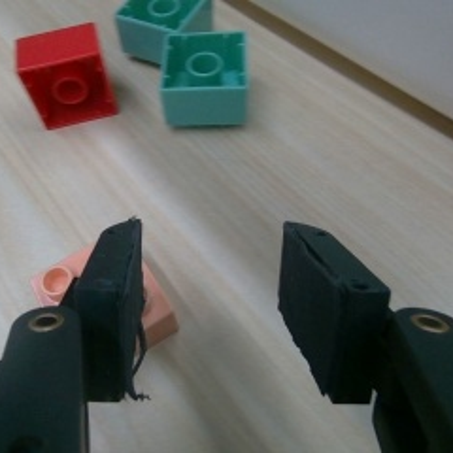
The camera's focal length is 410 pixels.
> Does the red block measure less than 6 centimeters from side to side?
yep
